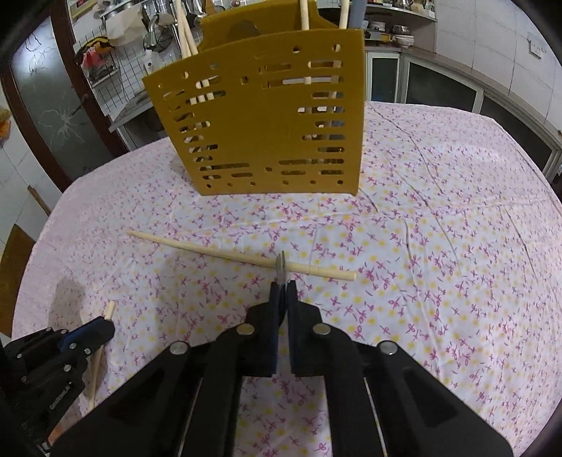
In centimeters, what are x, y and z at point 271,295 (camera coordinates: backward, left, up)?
(-10.7, 0.5, -3.3)

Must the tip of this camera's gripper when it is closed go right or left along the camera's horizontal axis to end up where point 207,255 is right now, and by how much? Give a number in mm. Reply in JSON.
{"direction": "left", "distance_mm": 57}

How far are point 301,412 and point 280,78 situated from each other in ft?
0.628

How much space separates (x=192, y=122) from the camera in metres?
0.136

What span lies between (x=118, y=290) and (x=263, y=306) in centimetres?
14.9

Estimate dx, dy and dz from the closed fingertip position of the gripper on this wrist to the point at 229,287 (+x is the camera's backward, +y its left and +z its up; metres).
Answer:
(-0.010, 0.036, -0.002)

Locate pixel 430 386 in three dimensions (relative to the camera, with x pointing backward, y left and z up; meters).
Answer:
(-0.043, -0.047, -0.050)

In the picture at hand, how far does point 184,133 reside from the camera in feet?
0.472

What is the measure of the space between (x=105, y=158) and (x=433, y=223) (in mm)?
1647

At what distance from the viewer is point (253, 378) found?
0.103 meters

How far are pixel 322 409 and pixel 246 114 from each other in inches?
7.31

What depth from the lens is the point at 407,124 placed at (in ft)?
0.727

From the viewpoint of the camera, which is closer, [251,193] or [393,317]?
[393,317]

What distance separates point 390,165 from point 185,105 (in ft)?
0.606

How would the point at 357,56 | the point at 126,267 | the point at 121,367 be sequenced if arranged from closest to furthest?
the point at 357,56, the point at 121,367, the point at 126,267

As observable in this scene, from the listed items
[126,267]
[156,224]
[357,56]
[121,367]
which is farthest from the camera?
[156,224]

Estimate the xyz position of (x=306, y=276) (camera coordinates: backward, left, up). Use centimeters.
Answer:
(-13.7, -1.6, -2.9)

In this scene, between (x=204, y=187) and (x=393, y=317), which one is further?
(x=204, y=187)

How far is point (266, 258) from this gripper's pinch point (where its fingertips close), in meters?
0.029

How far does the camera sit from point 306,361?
0.067 m

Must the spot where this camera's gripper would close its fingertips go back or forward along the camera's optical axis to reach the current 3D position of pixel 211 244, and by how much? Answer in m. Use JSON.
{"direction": "forward", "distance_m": 0.033}

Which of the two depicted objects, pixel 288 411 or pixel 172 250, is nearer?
pixel 288 411

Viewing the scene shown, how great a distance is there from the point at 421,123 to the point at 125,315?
0.396m

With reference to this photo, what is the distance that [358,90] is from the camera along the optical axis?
0.340ft

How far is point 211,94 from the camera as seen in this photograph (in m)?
0.117

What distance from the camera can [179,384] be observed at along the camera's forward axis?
50 mm

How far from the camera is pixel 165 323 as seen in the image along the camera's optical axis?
0.128m
